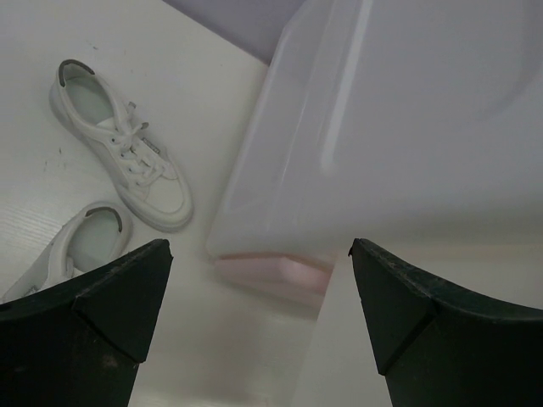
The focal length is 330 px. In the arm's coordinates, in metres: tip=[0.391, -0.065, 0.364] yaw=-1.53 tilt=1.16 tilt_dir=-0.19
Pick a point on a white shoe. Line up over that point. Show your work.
White shoe: pixel (127, 157)
Spot straight below the gripper: (149, 268)
Error right in the image ≈ -0.045 m
Error up in the image ≈ 0.129 m
Image right, in the arm's axes = (cos(yaw), sin(yaw)) = (cos(-1.53), sin(-1.53)) = (0.041, -0.999)
Image up, in the arm's axes = (-sin(yaw), cos(yaw)) = (0.999, 0.041)
Move = error right × image right + error up × image up = -0.045 × (0.041, -0.999) + 0.129 × (0.999, 0.041) = (0.127, 0.050) m
New position = tip + move = (0.391, -0.065) + (0.127, 0.050) = (0.518, -0.015) m
Length of the move = √(0.127² + 0.050²) = 0.136 m
Lined up before the move (within 0.02 m)? 0.136 ≥ 0.02, so no
